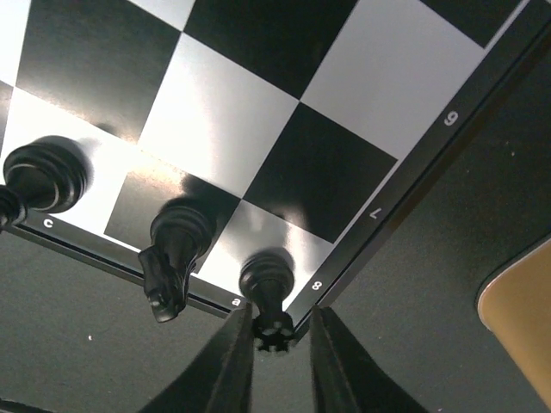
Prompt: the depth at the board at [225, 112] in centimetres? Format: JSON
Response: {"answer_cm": 8.5}

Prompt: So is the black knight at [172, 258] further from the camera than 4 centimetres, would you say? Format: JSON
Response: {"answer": true}

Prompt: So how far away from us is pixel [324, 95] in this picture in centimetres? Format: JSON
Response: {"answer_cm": 8.3}

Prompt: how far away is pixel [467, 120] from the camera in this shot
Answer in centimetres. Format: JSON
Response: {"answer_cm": 8.6}

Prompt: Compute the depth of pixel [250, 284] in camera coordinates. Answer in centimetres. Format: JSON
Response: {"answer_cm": 10.2}

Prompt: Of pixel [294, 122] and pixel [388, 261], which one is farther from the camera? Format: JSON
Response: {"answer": "pixel [388, 261]"}

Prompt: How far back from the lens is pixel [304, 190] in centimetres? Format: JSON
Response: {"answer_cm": 9.5}

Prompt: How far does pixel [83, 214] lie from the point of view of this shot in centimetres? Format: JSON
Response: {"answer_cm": 9.9}

